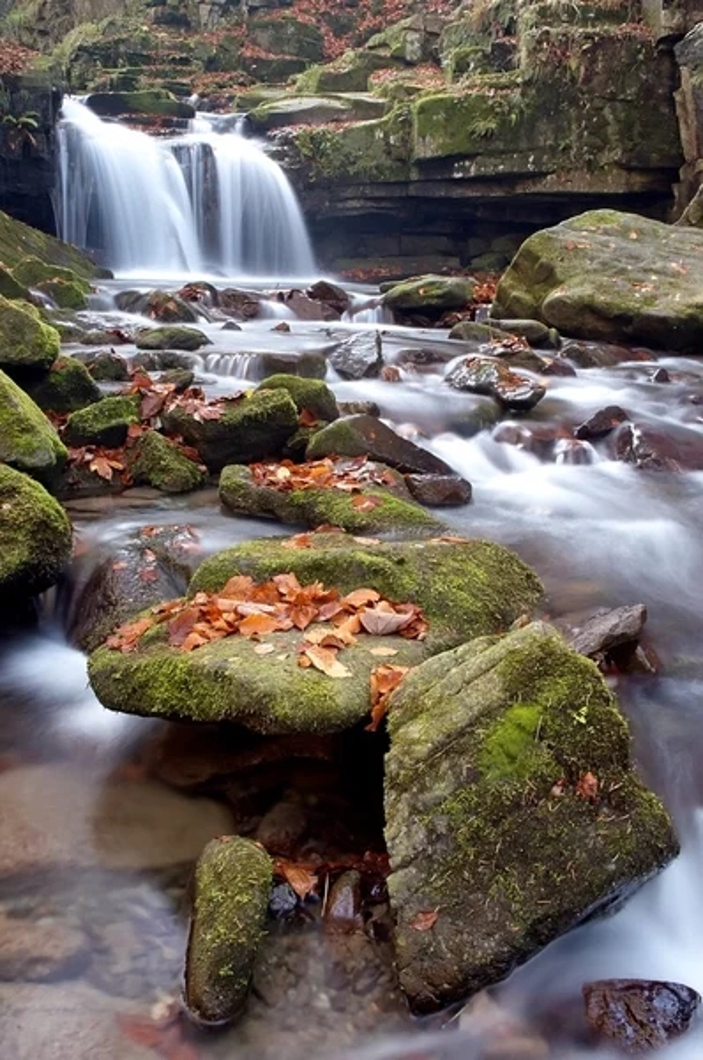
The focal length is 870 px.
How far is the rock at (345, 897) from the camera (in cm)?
282.8
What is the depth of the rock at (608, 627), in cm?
409.0
